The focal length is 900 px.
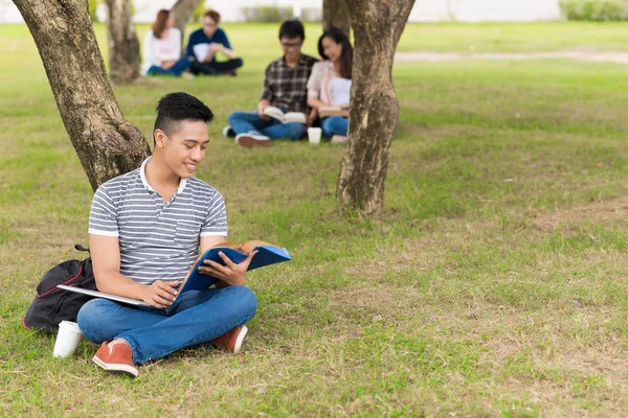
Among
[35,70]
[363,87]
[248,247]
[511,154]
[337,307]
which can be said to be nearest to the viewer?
[248,247]

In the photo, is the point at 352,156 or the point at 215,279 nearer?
the point at 215,279

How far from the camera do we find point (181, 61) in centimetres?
1561

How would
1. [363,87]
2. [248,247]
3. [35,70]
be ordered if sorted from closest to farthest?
[248,247] < [363,87] < [35,70]

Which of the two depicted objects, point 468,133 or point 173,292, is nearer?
point 173,292

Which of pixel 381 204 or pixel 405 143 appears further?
pixel 405 143

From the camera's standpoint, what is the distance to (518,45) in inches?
942

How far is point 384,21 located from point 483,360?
287 centimetres

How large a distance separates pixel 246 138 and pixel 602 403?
6.04 metres

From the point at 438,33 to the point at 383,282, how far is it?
84.5ft

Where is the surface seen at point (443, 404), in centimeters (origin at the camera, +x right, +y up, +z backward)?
(47, -71, -326)

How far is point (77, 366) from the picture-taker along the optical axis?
3.75 m

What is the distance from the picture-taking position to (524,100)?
38.3ft

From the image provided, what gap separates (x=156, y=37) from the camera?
15391 millimetres

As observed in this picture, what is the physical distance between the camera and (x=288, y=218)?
248 inches

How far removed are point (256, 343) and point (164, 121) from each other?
3.49ft

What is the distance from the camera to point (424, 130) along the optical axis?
968cm

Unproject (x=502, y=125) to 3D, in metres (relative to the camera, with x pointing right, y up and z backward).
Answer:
(2.07, 0.91, -9.80)

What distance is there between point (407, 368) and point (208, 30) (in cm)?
1312

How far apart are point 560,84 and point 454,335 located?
10.5 m

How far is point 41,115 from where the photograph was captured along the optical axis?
11000 millimetres

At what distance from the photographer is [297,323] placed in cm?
430

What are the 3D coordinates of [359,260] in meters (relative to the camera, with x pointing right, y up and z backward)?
(0.27, -0.31, -5.32)
